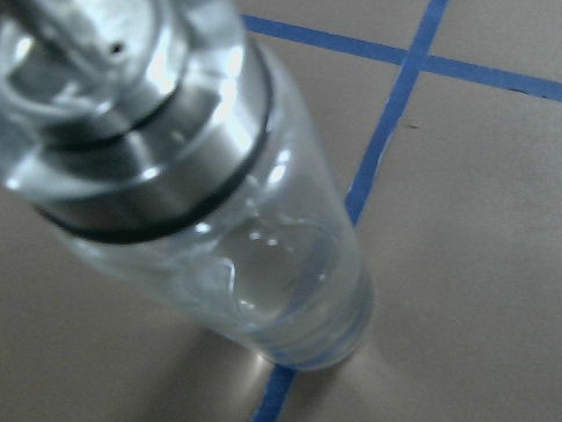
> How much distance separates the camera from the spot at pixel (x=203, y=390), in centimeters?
23.5cm.
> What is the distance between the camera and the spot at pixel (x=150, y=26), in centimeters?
8.4cm.
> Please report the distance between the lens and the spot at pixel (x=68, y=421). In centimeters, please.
24.4cm.
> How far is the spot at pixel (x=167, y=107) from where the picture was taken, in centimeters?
8.5cm.
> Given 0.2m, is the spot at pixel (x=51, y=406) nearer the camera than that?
No.
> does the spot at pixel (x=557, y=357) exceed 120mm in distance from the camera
Yes.
